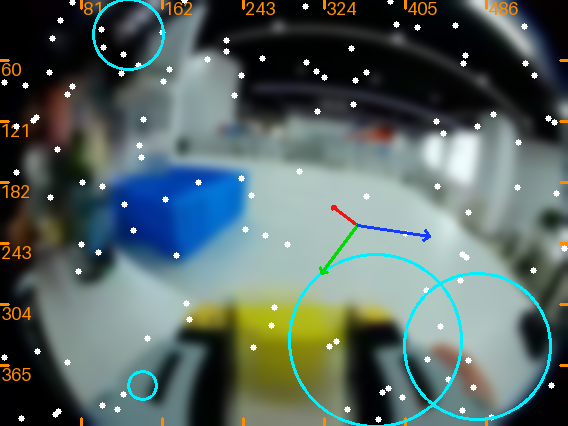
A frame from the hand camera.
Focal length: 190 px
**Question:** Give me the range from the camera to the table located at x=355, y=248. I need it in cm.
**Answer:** 25.0

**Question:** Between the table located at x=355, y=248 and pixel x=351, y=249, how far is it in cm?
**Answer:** 0.7

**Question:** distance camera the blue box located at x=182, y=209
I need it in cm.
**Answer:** 16.0

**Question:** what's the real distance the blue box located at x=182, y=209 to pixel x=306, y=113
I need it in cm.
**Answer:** 566.3

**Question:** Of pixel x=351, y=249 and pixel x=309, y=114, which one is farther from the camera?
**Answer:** pixel x=309, y=114

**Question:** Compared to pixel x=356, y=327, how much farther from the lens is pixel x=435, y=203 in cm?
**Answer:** 199.6

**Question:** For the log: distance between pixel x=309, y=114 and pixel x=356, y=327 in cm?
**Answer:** 576.6

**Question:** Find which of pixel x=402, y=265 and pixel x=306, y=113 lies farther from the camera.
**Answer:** pixel x=306, y=113

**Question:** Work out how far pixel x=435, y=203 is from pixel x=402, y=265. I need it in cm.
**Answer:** 261.4

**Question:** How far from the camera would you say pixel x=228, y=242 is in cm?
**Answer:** 23.1

